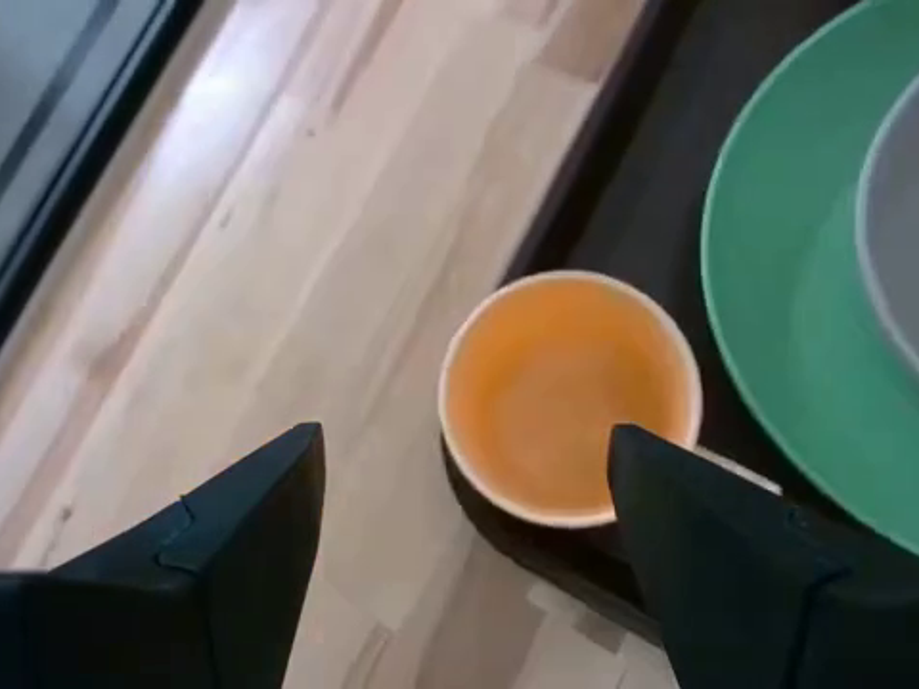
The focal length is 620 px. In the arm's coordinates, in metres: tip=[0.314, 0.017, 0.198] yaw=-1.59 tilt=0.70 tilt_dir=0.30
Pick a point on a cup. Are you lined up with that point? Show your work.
Cup: pixel (582, 332)
Where the gripper would land if lowered vertically: (550, 511)
Offset right in the picture ≈ 0.021 m
Offset up in the picture ≈ 0.066 m
Picture right, in the arm's axes = (cos(yaw), sin(yaw)) = (cos(-1.59), sin(-1.59)) = (-0.019, -1.000)
Picture up, in the arm's axes = (-sin(yaw), cos(yaw)) = (1.000, -0.019)
Move = offset right × picture right + offset up × picture up = 0.021 × (-0.019, -1.000) + 0.066 × (1.000, -0.019) = (0.066, -0.022) m
Target = tip + move = (0.314, 0.017) + (0.066, -0.022) = (0.380, -0.005) m
Distance to move = √(0.066² + (-0.022)²) = 0.070 m
Lined up (within 0.02 m)? 0.070 ≥ 0.02, so no
